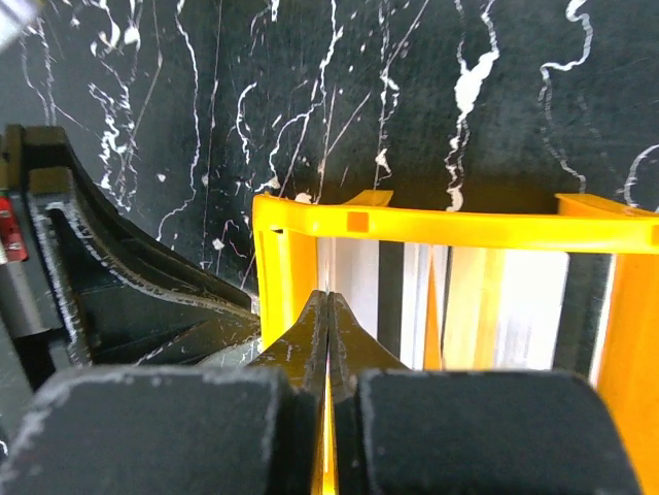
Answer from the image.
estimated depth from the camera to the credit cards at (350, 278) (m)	0.203
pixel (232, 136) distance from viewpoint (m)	0.212
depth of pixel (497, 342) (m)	0.185
